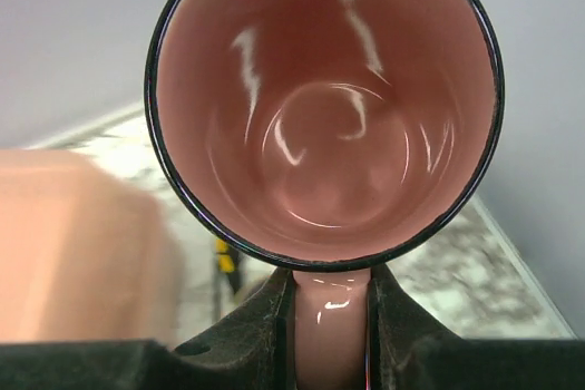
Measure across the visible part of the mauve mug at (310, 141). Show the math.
Actual span ~ 8.0 cm
Edges: (148, 54), (451, 217)
Apparent span = sqrt((451 - 148)**2 + (217 - 54)**2) = 344 px
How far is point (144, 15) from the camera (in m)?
0.46
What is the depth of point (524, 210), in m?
0.48
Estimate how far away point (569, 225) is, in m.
0.43
